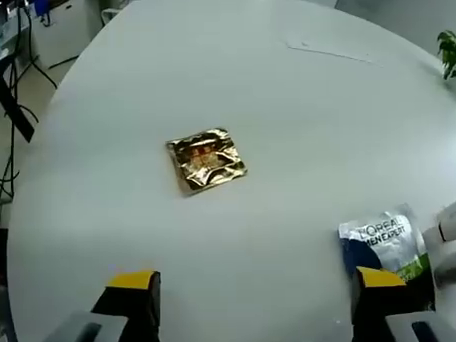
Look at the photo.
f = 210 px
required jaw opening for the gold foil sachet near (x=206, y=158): 60 millimeters
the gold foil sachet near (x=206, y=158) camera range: 194 millimeters
